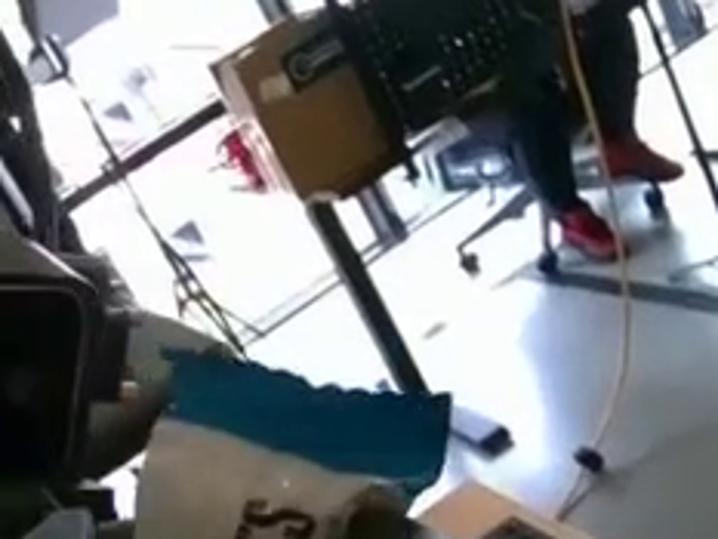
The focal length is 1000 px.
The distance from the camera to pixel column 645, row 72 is 348.8 centimetres.
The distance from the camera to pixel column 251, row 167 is 272.3 centimetres.
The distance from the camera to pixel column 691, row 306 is 290.4 centimetres.
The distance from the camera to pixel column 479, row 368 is 310.2 centimetres.
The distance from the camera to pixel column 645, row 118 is 354.2 centimetres.
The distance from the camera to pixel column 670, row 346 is 277.3 centimetres.
